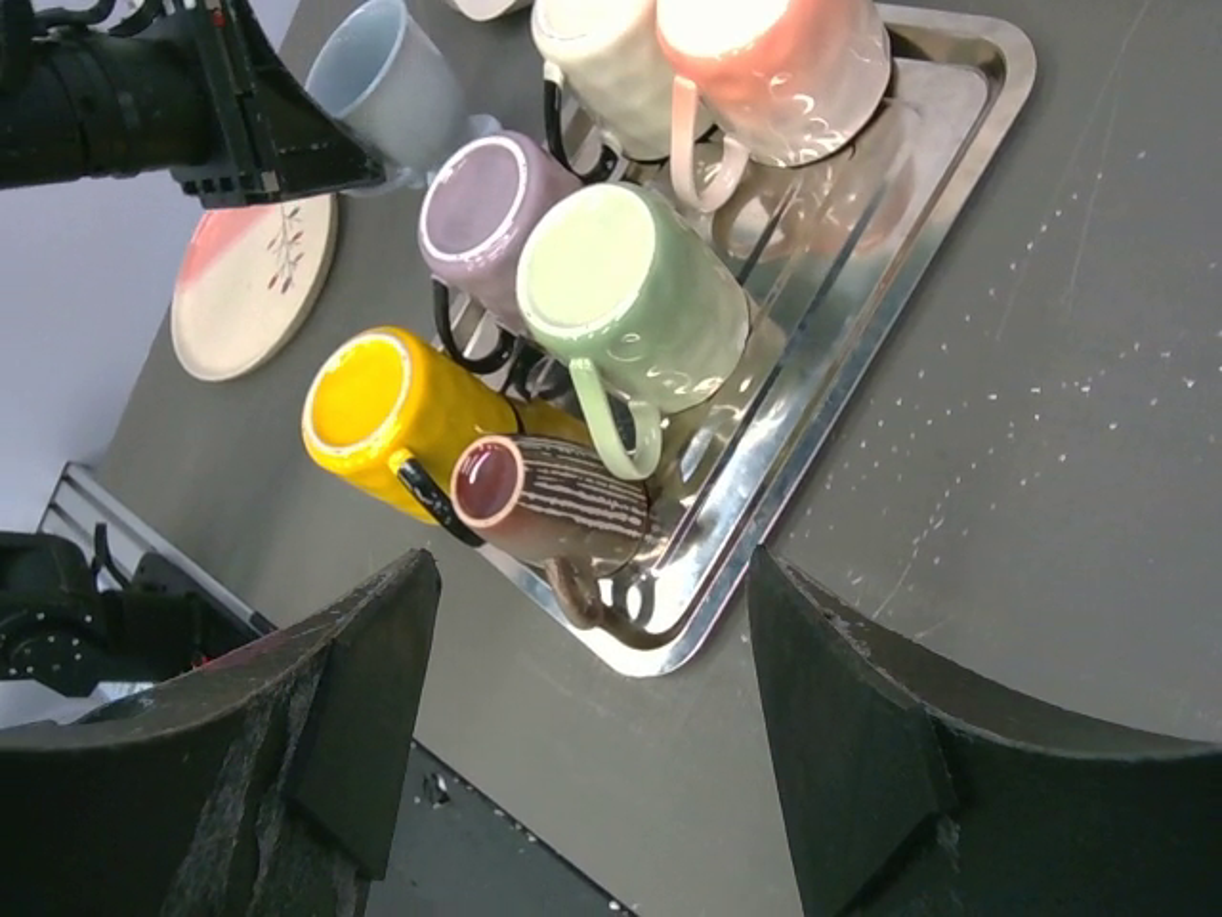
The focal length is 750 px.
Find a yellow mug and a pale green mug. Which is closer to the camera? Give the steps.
Yellow mug: at (392, 402), depth: about 36.9 cm
Pale green mug: at (625, 295), depth: about 30.9 cm
Compare the depths: 30.9 < 36.9
Closer to the camera: pale green mug
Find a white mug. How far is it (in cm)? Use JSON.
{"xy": [379, 77], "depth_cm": 40.8}
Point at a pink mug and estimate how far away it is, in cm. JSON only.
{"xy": [791, 75], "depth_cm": 32.0}
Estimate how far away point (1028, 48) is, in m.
0.327
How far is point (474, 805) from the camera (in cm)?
39.3
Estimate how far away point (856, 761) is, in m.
0.087
